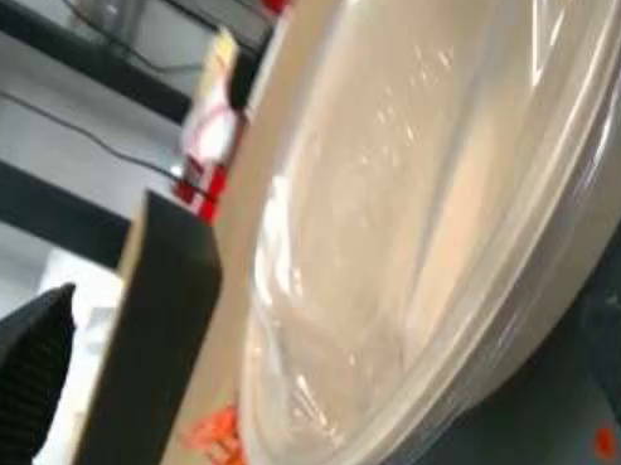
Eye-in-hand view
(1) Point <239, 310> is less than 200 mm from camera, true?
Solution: no
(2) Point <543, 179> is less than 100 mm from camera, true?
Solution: no
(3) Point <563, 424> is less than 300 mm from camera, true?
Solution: yes
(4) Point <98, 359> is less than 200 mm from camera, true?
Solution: no
